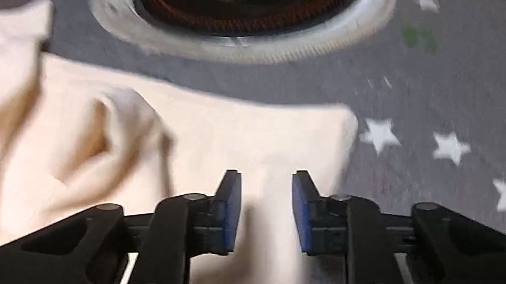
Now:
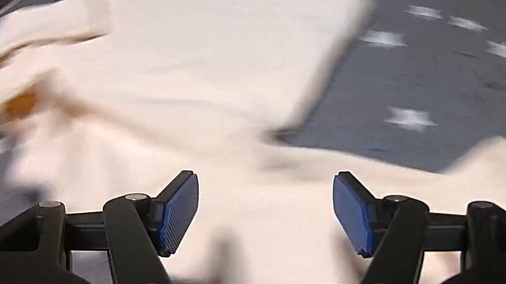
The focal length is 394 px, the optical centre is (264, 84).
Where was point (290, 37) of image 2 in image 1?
hidden
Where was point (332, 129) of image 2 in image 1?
out of view
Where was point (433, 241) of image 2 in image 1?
on the gripper
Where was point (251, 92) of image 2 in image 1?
out of view
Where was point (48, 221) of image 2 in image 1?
on the gripper
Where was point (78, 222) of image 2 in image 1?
on the gripper
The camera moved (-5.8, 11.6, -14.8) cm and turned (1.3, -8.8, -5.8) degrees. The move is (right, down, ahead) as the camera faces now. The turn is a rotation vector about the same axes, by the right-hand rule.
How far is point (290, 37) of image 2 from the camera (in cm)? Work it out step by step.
Match in image 1: hidden, so can't triangulate
Depth by eye ≈ 33.0 cm
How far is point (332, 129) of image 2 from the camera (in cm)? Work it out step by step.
Match in image 1: out of view, so can't triangulate
Depth by eye ≈ 25.9 cm
